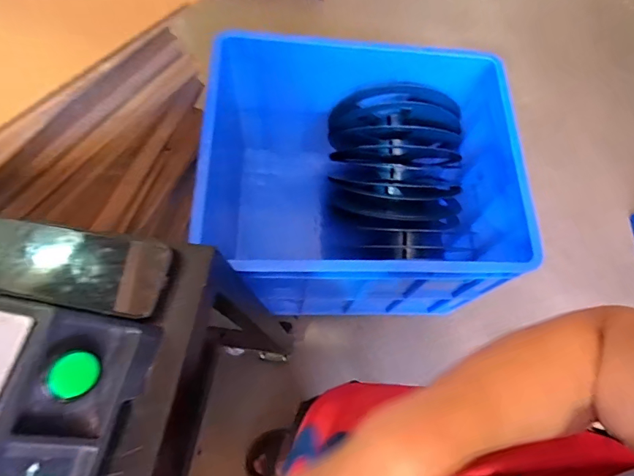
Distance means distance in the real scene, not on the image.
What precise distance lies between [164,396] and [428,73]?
816 millimetres

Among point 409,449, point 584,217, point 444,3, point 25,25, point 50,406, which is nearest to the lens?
point 409,449

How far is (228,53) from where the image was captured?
0.838 meters

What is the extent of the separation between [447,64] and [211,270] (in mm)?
710

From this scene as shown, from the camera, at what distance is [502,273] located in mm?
738

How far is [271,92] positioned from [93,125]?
0.408m

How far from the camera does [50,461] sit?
338 mm

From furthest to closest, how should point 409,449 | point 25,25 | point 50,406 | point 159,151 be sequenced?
point 159,151 > point 25,25 > point 50,406 > point 409,449

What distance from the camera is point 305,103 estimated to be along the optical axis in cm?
103.4

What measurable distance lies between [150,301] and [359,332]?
77.0 centimetres

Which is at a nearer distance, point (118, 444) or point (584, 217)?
point (118, 444)

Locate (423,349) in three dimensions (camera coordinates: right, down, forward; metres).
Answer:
(0.249, 0.260, 0.952)

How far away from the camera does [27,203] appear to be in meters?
0.673

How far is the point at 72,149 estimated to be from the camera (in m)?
0.693

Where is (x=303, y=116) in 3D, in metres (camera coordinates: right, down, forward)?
(-0.032, -0.317, 1.084)

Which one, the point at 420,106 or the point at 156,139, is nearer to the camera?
the point at 156,139

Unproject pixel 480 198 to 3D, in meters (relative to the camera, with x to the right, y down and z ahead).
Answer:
(0.375, -0.092, 0.926)

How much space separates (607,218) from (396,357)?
31.02 inches

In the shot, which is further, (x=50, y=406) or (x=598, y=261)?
(x=598, y=261)

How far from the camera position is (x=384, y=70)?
914 millimetres

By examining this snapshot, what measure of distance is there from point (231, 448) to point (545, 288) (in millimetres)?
901

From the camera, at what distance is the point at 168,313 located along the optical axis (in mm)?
419

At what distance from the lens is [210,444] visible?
98.7 cm
